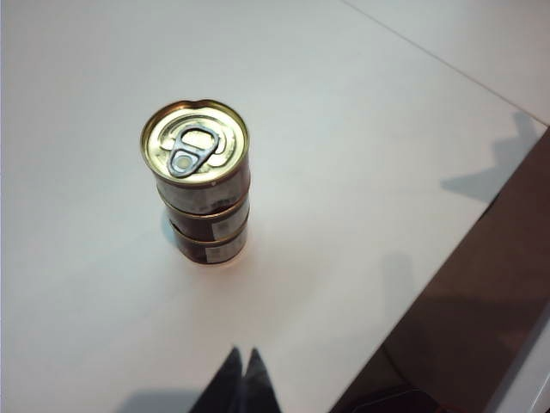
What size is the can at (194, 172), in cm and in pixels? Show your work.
True size ≈ 6.0 cm
Edge pixels: (193, 102), (196, 213)
Apparent size = √((196 - 193)² + (213 - 102)²) = 111 px
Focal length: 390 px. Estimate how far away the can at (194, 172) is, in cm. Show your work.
Depth = focal length × true size / apparent size = 390 × 6.0 / 111 = 21.1 cm
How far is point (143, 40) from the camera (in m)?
0.396
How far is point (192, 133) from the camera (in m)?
0.200
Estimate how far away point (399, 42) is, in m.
0.435
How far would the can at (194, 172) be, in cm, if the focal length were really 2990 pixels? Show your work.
Depth = focal length × true size / apparent size = 2990 × 6.0 / 111 = 161.6 cm
